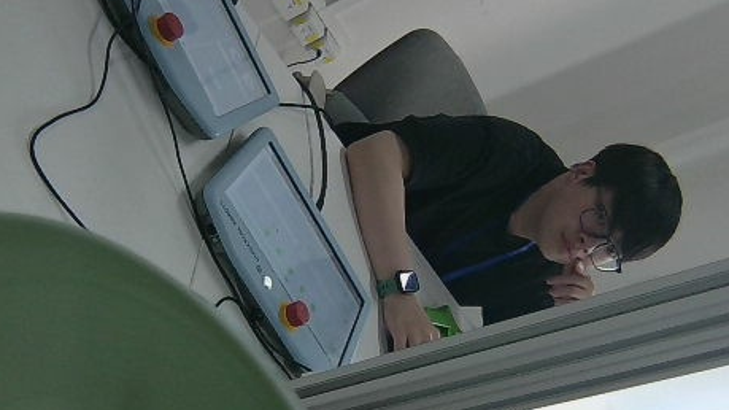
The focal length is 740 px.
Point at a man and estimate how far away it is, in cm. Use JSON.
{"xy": [513, 226], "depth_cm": 141.3}
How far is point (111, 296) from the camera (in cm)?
21.0
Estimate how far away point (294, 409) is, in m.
0.20
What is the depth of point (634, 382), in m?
0.45
